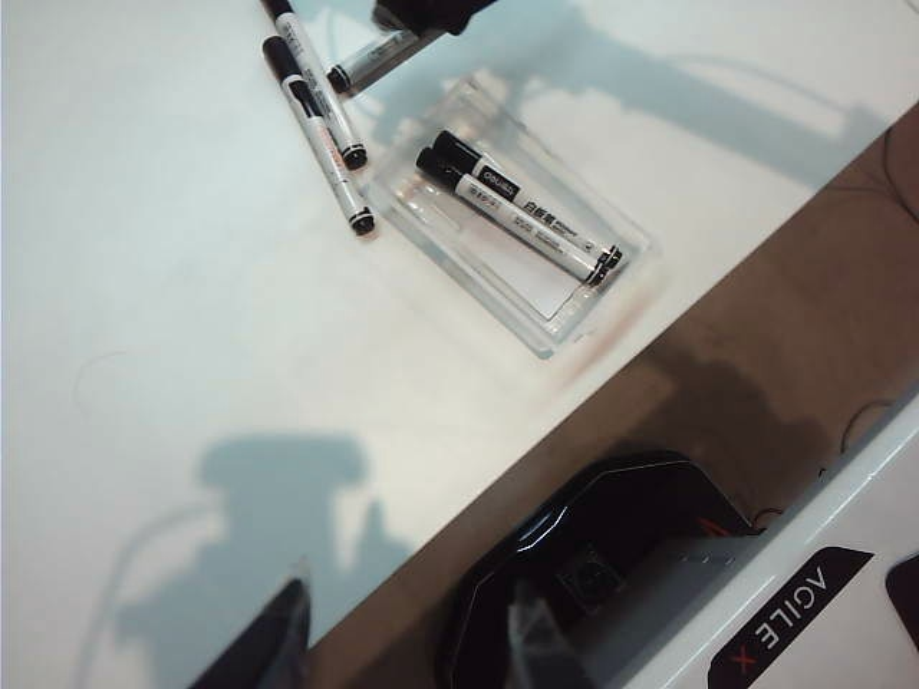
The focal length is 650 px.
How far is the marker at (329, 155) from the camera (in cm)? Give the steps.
Real span ≈ 14.6 cm
Endpoints: (270, 37), (367, 231)
Apparent span = √((367 − 270)² + (231 − 37)²) = 217 px
Depth = focal length × real span ÷ apparent span = 650 × 14.6 ÷ 217 = 43.7 cm
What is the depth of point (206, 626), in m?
0.37
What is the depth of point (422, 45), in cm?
45.7
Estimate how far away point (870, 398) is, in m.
1.25
